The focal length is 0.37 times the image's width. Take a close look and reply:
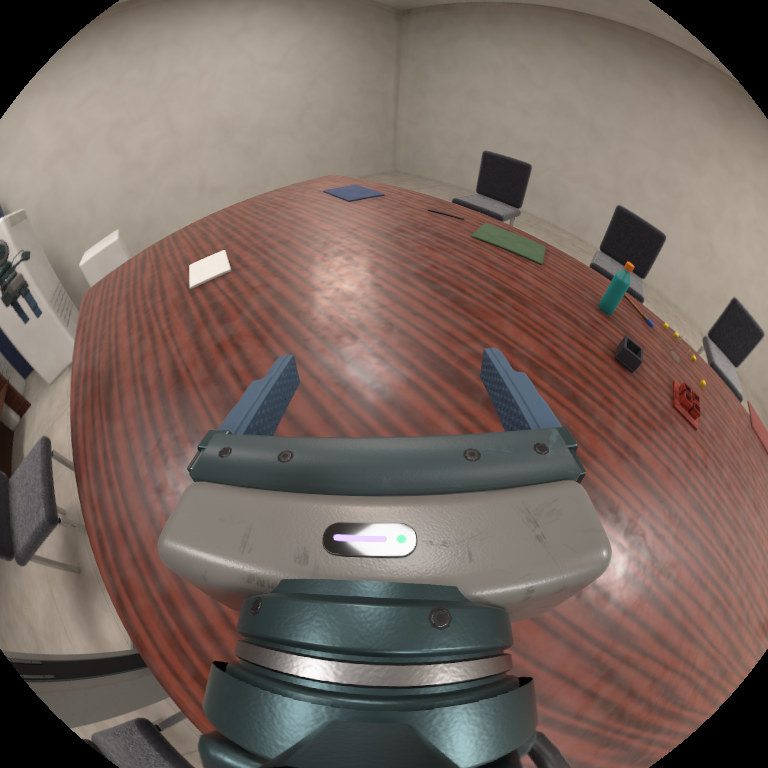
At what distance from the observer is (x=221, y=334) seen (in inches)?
21.63

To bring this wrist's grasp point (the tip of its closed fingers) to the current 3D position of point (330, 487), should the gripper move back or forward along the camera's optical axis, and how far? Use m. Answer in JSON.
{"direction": "back", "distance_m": 0.100}

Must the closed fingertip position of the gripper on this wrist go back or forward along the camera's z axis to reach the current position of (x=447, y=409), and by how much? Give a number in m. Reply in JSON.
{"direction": "forward", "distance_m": 0.291}

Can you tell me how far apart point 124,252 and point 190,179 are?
1.50m

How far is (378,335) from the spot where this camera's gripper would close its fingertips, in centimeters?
39.7

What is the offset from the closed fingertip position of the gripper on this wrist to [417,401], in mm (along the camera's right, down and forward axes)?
(53, 40, 299)

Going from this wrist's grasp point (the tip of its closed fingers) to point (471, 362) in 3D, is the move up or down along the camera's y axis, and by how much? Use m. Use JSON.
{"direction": "up", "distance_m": 0.030}

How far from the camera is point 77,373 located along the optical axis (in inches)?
18.62

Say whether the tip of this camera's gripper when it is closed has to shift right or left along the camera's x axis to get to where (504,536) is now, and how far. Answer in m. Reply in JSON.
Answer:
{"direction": "right", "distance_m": 0.022}

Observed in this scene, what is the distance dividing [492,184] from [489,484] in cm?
290.8

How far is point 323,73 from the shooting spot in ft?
7.00

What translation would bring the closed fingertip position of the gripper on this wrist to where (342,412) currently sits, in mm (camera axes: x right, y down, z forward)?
(-69, 57, 282)

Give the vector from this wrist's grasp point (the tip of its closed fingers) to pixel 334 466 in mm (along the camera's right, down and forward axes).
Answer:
(-15, 32, -94)

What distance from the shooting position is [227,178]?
2.54 m

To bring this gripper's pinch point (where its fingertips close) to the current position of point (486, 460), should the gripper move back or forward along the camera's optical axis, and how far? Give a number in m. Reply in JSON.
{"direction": "back", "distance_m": 0.096}

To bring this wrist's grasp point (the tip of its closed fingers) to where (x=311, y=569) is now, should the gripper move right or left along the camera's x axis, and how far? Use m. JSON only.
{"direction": "left", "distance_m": 0.016}

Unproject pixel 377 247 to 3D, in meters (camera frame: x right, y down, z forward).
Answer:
(-0.020, -0.412, 0.781)

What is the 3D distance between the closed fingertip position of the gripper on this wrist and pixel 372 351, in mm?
366

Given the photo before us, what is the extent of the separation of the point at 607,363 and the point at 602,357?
0.066 ft

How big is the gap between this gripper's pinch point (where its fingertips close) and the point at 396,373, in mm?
333
